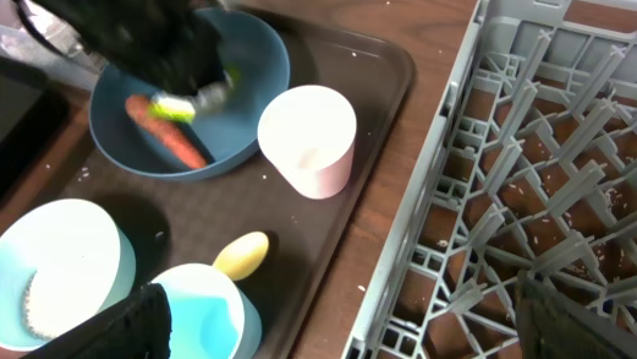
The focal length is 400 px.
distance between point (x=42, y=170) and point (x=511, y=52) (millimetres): 502
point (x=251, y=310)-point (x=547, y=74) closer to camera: point (x=251, y=310)
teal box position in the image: no teal box in this image
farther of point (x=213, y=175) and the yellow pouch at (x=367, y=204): no yellow pouch in view
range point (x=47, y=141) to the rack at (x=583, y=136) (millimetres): 531
